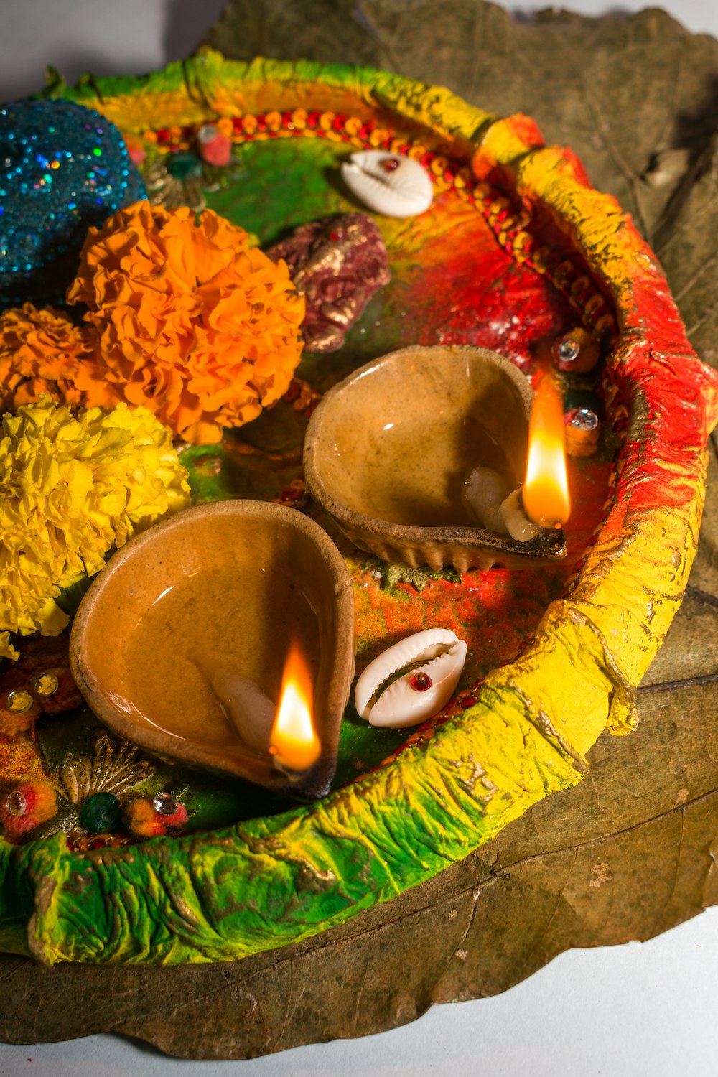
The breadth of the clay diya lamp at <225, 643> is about 2.2 inches.
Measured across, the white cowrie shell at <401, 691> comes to 0.6 inches.
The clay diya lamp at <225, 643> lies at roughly 11.7 inches from the camera.
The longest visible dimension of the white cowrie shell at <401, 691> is 0.9 inches.
